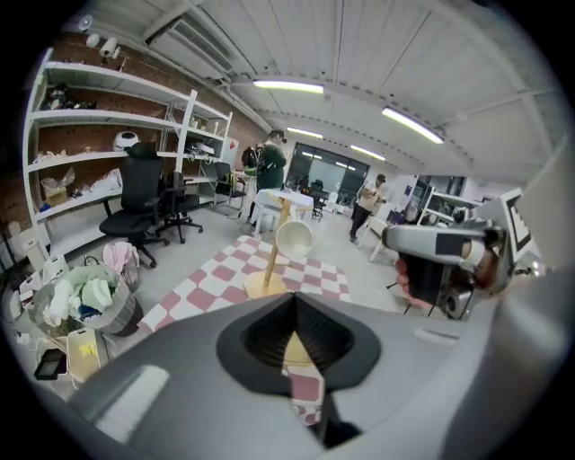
Q1. I'd like the distance from the camera to the spot at 199,173. Measure in m. Tell me briefly.
A1. Depth: 2.59 m.

Q2. Guess how far the spot at 380,150 is from the lens. Measure in m. Tell me briefly.
A2. Around 3.65 m.

Q3. Tell me how much more distant the spot at 203,152 is than the spot at 292,226. Measure in m. Tell me briefly.
A3. By about 1.69 m.

